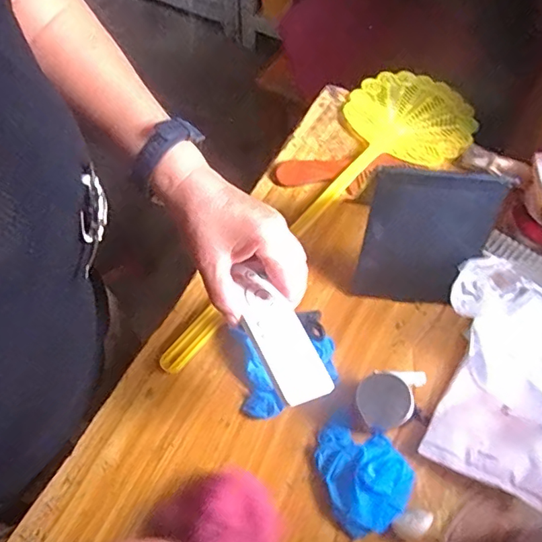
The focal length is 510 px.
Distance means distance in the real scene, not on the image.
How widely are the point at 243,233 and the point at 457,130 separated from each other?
35.1 centimetres

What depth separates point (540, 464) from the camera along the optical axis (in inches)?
16.46

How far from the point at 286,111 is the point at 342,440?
1.485m

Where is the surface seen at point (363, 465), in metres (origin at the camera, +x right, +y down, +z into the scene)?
(0.078, 0.165, 0.414)

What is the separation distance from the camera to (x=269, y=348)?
39.1cm

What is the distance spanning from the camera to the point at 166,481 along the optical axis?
43.4 cm

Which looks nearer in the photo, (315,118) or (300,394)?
(300,394)

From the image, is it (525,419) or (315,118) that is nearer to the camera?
(525,419)

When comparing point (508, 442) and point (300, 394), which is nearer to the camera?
point (300, 394)

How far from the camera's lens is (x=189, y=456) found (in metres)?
0.442

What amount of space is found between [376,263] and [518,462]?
0.215 metres

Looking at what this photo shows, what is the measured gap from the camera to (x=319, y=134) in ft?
1.992

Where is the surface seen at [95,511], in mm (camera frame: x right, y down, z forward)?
(-152, 207, 417)

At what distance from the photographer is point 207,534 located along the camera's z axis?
37.3 centimetres

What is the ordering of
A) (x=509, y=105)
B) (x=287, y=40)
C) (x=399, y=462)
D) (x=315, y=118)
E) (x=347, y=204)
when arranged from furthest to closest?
(x=287, y=40) → (x=509, y=105) → (x=315, y=118) → (x=347, y=204) → (x=399, y=462)

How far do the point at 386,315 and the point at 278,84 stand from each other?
53.89 inches

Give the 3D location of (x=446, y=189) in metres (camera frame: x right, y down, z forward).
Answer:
(0.146, -0.066, 0.432)

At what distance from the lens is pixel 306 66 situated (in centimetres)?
163.1

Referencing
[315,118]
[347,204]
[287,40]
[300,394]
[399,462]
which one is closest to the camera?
[300,394]

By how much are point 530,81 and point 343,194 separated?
97.1 cm

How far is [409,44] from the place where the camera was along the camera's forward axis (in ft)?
4.719

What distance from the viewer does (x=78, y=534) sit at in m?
0.407

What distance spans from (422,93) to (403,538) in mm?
499
